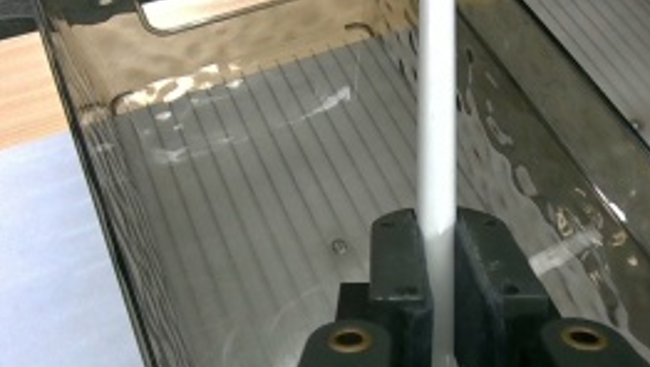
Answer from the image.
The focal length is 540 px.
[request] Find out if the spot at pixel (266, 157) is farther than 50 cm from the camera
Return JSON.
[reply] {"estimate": false}
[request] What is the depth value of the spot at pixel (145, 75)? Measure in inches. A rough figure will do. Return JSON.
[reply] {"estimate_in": 12}
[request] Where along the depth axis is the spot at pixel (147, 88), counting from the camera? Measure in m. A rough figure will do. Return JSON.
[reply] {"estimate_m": 0.30}
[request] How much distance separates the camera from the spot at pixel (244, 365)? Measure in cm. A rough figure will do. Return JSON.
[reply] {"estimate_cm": 22}
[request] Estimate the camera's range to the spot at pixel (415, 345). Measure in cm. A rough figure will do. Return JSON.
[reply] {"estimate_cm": 8}
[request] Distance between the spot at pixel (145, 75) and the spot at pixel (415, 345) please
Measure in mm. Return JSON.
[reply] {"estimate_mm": 252}
